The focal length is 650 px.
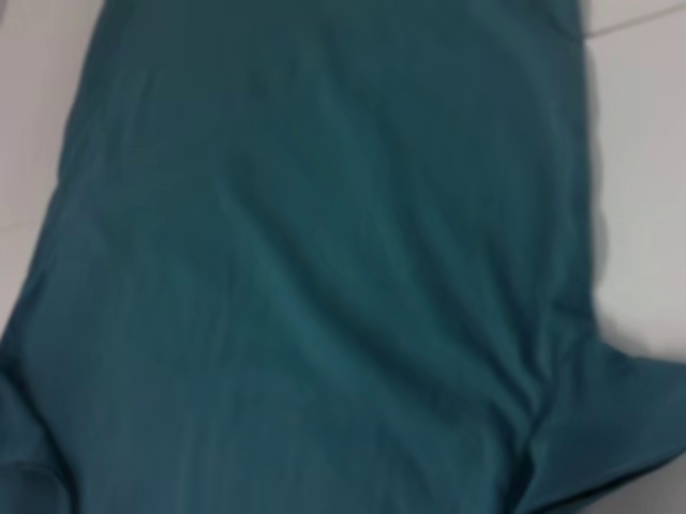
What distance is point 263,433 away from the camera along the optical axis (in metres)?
0.381

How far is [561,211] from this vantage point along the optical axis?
1.046 feet

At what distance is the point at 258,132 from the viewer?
48.9 cm

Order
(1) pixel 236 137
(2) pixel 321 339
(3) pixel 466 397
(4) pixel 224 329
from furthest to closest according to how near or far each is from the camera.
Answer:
(1) pixel 236 137 → (4) pixel 224 329 → (2) pixel 321 339 → (3) pixel 466 397

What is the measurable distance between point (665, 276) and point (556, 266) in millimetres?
46

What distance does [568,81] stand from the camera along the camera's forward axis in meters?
0.344

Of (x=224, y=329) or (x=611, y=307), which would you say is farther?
(x=224, y=329)

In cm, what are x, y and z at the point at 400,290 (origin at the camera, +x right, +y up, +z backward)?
(2.8, -1.7, -35.9)

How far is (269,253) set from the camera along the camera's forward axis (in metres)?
0.433

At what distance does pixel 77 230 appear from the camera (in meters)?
0.594

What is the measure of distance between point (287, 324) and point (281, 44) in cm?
23.8

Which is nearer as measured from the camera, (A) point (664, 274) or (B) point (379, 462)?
(A) point (664, 274)

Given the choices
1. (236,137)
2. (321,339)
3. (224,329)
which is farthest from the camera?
(236,137)

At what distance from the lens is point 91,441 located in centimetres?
47.3

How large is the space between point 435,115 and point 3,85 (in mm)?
683

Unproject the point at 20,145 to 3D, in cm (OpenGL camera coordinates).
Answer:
(-37.2, 13.0, -74.2)

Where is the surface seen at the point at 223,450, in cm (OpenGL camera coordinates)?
(-7.6, -11.6, -39.5)

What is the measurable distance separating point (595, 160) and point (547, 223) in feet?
0.128

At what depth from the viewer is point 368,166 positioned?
1.340 feet

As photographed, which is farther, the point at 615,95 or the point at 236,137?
the point at 236,137

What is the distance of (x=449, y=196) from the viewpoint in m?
0.363

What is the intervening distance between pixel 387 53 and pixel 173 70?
24.8 centimetres

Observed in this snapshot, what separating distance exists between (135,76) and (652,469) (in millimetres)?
562
